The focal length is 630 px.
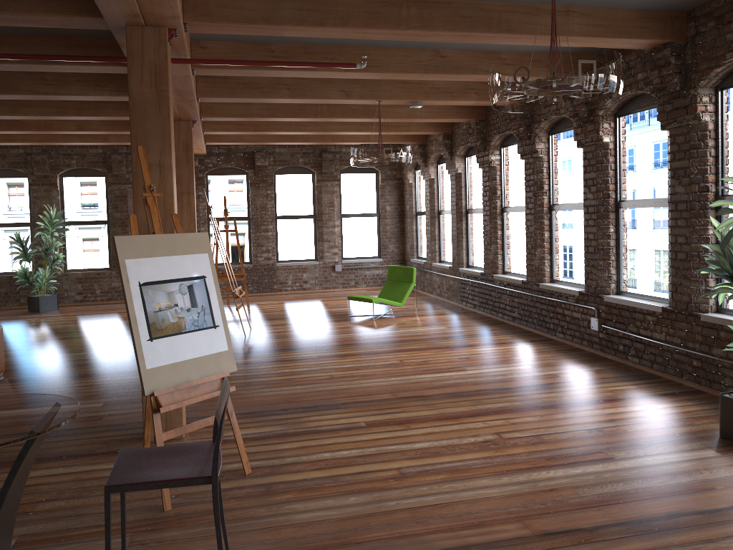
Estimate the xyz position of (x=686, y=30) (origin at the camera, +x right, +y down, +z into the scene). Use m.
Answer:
(2.86, -1.92, 5.67)

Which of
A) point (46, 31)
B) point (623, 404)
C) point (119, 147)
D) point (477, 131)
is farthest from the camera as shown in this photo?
point (119, 147)

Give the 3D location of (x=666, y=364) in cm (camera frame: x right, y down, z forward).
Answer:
(291, 115, 615)

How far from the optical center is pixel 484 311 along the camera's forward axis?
34.0 ft

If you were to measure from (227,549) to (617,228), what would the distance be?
5742mm

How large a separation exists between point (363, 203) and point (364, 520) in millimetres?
11543

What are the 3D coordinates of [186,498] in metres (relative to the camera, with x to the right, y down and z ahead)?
(-1.07, 1.50, 3.77)

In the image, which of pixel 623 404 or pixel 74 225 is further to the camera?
pixel 74 225

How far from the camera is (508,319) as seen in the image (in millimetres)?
9513

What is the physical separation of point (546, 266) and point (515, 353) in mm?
1633

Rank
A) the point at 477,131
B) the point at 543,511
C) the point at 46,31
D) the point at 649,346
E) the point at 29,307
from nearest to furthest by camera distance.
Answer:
the point at 543,511 → the point at 46,31 → the point at 649,346 → the point at 477,131 → the point at 29,307

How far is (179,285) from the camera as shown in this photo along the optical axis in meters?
4.02

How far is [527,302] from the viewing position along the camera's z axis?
8893mm

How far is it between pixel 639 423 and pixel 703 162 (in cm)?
243

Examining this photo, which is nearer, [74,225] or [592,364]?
[592,364]

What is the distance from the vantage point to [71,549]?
320cm

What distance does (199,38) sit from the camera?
19.9 ft

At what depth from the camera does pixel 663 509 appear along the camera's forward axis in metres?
3.45

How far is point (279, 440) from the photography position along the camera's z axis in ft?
15.4

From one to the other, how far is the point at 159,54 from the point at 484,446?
145 inches

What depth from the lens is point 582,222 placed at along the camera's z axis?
7.80 metres

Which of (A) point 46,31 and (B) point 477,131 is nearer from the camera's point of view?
(A) point 46,31

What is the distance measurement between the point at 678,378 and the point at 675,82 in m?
2.74
